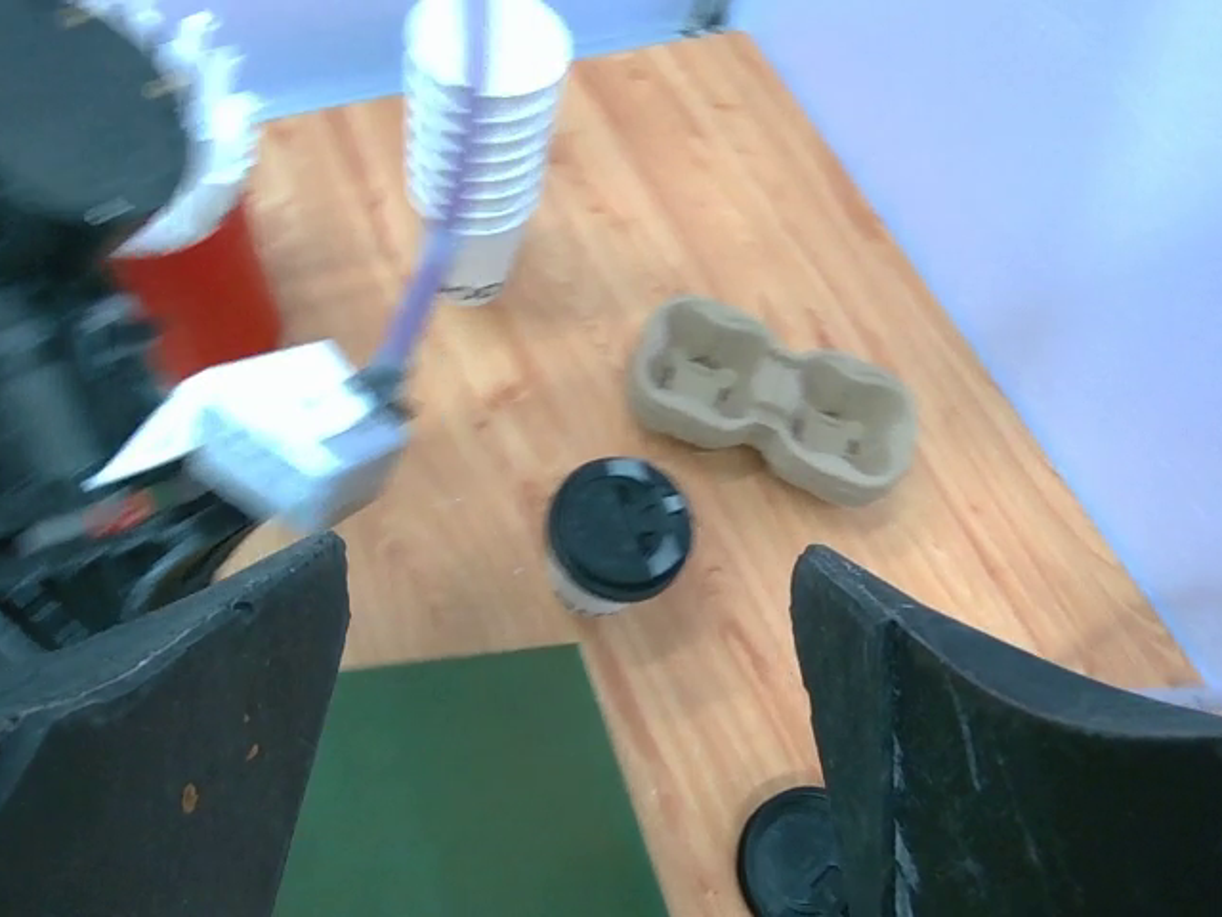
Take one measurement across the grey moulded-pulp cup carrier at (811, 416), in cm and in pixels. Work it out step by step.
Physical span ≈ 21.5 cm
Endpoints: (638, 347), (911, 457)
Span in the image = √((911 − 638)² + (457 − 347)²) = 294 px
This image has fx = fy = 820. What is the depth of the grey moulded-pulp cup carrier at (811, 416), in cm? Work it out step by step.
Depth = focal length × physical span / span in the image = 820 × 21.5 / 294 = 60.0 cm
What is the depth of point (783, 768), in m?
0.559
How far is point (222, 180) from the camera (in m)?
0.444
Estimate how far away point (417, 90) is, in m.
0.489
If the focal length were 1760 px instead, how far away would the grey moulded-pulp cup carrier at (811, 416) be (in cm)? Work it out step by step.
Depth = focal length × physical span / span in the image = 1760 × 21.5 / 294 = 128.7 cm
